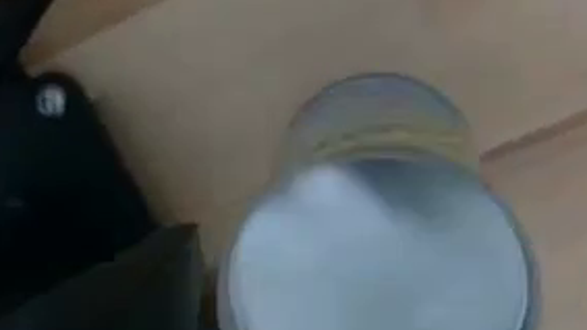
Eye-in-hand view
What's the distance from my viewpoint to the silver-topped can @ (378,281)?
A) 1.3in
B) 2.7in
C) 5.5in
C) 5.5in
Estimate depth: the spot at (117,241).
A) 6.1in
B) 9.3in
B) 9.3in
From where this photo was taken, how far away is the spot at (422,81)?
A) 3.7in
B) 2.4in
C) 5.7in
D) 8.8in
D) 8.8in
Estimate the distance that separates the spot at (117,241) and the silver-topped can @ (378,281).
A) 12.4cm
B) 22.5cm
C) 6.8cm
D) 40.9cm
A) 12.4cm
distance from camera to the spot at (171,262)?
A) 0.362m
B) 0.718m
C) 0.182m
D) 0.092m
D) 0.092m
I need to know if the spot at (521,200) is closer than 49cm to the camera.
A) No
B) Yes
B) Yes
